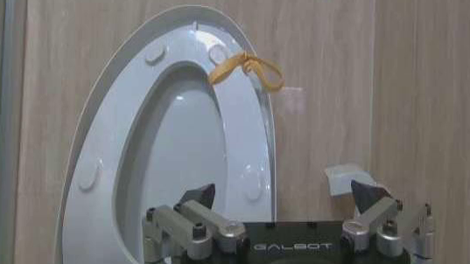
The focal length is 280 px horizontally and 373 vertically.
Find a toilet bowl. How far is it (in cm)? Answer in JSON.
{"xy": [161, 133], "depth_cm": 57.9}
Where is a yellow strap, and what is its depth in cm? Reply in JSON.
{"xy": [250, 63], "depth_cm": 54.8}
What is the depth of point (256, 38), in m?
0.705
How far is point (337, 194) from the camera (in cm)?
61.5
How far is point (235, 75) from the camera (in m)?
0.556
